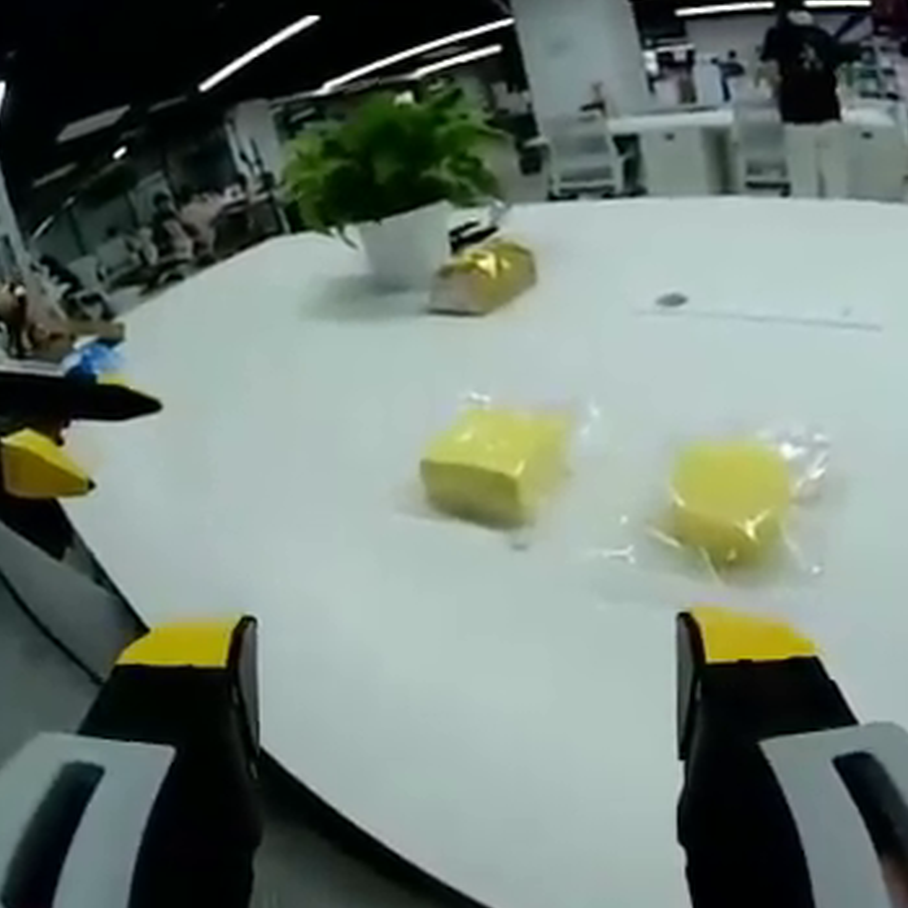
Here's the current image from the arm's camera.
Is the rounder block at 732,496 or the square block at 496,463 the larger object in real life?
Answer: square block
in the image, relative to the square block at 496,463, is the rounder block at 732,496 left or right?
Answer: right
